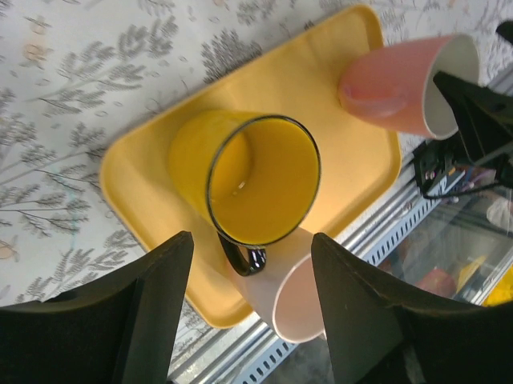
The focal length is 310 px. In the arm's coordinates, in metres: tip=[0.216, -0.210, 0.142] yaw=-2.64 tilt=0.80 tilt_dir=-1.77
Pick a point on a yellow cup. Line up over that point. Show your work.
Yellow cup: pixel (256, 180)
Going straight down, the gripper lands at: (205, 206)
Offset right in the image: about 0.072 m
Offset up in the image: about -0.005 m, after correcting for the viewing angle (in raw pixels, the point is above the landing spot)
Image right, in the arm's axes = (cos(yaw), sin(yaw)) = (cos(-2.64), sin(-2.64)) = (-0.877, -0.481)
Image up, in the arm's axes = (-sin(yaw), cos(yaw)) = (0.481, -0.877)
Move = offset right * image right + offset up * image up = 0.072 * (-0.877, -0.481) + (-0.005) * (0.481, -0.877) = (-0.066, -0.030) m
Target = tip + move = (0.216, -0.210) + (-0.066, -0.030) = (0.150, -0.240) m
Length of the move = sqrt((-0.066)^2 + (-0.030)^2) = 0.072 m
Lined up before the move (within 0.02 m)? 0.072 >= 0.02, so no
